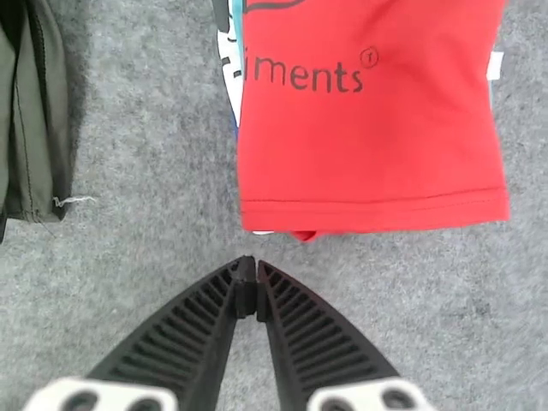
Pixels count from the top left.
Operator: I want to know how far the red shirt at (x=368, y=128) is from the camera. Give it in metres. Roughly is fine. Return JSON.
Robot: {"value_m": 0.21}
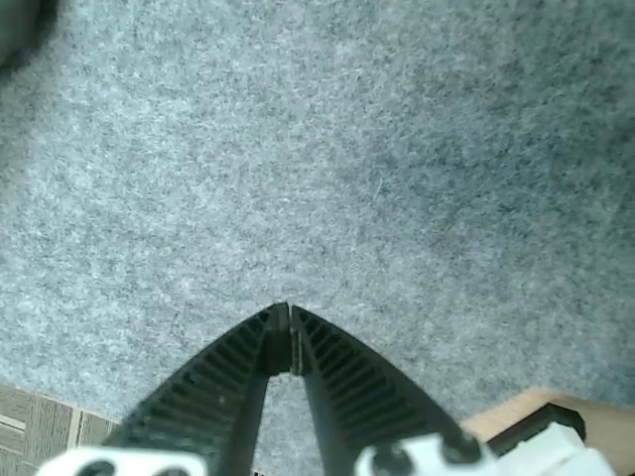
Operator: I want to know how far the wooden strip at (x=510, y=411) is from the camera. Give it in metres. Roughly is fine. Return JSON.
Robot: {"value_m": 0.19}
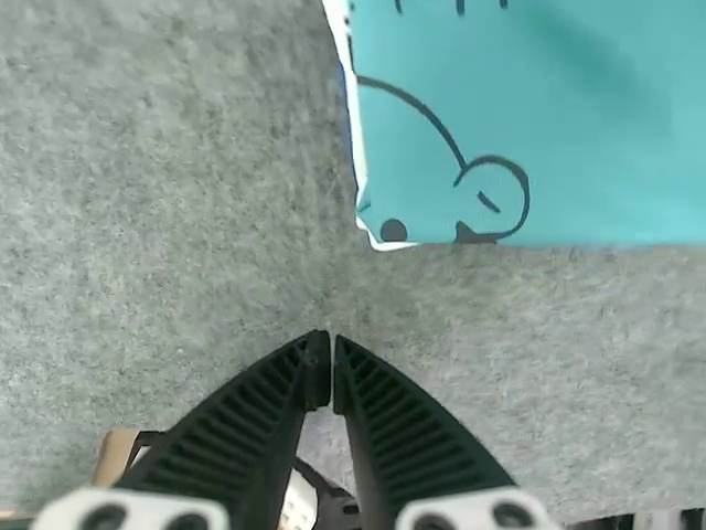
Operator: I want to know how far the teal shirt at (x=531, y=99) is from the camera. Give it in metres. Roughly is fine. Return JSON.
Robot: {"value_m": 0.16}
